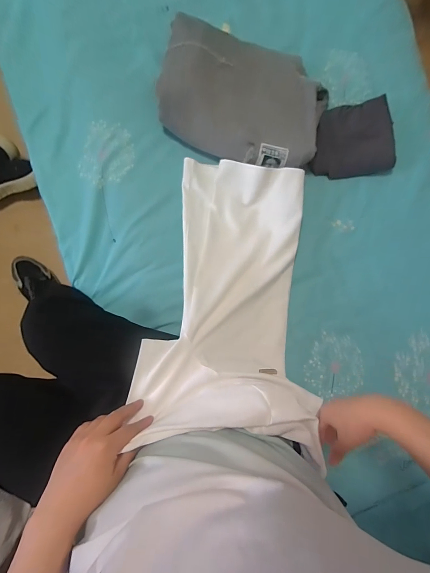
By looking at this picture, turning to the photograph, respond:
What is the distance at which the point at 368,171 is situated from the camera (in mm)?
780

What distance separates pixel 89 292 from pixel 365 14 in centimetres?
97.5

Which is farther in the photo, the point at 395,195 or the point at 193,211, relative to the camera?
the point at 395,195

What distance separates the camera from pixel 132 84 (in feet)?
2.492

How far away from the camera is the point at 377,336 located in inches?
28.51

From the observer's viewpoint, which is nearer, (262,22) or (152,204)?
(152,204)

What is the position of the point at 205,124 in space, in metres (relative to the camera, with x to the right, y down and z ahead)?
(-0.016, -0.333, 0.717)

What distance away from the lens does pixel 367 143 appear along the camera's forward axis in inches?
29.48

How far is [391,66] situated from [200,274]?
745mm

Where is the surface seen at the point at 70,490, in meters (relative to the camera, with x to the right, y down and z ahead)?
(-0.175, 0.252, 0.332)

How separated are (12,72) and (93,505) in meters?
0.908

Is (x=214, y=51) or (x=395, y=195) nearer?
(x=214, y=51)

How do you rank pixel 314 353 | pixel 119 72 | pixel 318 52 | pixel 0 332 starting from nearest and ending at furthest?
1. pixel 314 353
2. pixel 119 72
3. pixel 318 52
4. pixel 0 332

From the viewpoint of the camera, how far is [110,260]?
2.322ft

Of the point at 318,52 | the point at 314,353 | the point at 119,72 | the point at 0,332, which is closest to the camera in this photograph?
the point at 314,353

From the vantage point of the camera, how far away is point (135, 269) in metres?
0.704

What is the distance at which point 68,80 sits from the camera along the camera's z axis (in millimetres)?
760

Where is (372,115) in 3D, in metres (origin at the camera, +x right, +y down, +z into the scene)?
(0.376, -0.385, 0.763)

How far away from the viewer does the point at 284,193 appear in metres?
0.719

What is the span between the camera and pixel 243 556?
0.204m

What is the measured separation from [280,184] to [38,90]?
1.881ft

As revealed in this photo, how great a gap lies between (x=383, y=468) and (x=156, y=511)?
2.161ft

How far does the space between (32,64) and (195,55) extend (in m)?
0.371
